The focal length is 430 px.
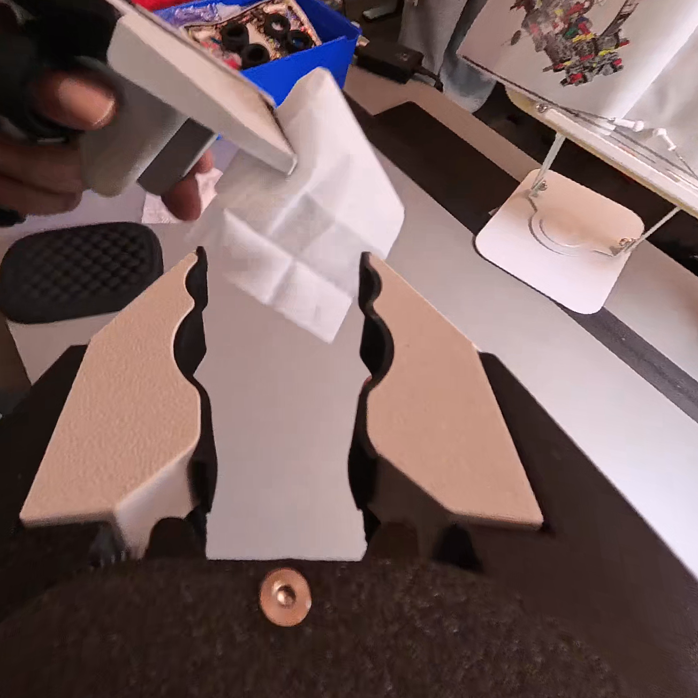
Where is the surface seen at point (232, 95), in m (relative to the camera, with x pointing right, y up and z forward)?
(-0.036, 0.079, 0.120)

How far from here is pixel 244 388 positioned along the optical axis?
456 millimetres

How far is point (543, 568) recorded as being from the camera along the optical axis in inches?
2.52

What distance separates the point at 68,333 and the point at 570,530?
51.0 cm

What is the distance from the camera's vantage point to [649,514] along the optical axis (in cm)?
47.6

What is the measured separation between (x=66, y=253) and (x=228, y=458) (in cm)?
31.1

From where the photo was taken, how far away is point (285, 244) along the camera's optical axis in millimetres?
149

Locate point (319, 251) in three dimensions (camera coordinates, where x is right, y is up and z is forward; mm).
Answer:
(-12, 37, 156)

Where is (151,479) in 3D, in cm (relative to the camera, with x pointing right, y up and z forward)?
(-3.1, -2.0, 6.5)

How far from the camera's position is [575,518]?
70 millimetres

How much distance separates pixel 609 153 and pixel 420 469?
0.51 m

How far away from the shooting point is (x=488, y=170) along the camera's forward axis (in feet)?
2.19

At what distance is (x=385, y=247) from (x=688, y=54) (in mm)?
441

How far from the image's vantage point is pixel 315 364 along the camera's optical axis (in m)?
0.48

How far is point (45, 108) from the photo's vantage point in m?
0.12

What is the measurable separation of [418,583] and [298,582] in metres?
0.01

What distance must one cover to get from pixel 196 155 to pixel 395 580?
6.12 inches

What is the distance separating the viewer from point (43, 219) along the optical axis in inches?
19.58
